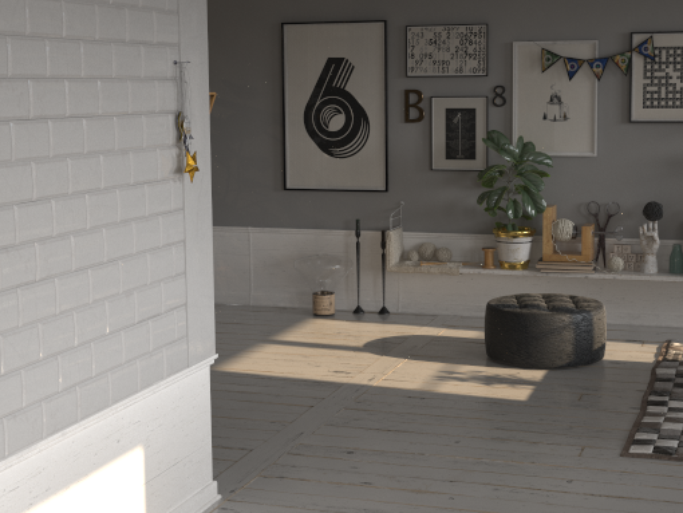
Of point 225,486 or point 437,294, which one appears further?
point 437,294

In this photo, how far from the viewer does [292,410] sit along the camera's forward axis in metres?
6.12

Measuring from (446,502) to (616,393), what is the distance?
6.39 feet

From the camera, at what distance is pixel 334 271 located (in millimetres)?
8413

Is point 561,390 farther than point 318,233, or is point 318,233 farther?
point 318,233

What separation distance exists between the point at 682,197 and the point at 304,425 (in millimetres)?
3476

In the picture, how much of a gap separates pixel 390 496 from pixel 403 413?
1.23m

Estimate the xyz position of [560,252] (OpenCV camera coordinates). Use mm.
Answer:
(1511, -28, 8119)

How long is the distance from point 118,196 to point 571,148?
4.78 metres

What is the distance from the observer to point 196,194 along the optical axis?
452 cm

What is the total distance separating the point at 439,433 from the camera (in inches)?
223

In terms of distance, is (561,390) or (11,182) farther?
(561,390)

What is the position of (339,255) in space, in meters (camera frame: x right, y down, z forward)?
(-0.01, -0.01, 8.82)

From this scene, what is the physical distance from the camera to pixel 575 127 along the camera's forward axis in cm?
809

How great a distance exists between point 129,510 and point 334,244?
4800mm

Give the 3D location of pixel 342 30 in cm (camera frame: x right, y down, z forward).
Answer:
(1, -164, 855)

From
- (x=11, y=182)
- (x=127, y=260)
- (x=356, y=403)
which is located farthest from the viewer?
(x=356, y=403)

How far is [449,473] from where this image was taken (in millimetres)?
5083

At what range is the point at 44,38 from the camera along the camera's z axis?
11.6ft

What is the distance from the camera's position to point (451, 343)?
301 inches

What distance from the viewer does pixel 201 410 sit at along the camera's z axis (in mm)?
4688

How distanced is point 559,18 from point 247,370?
325 cm

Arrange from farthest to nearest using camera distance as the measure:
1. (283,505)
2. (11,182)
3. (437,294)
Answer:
(437,294) > (283,505) > (11,182)
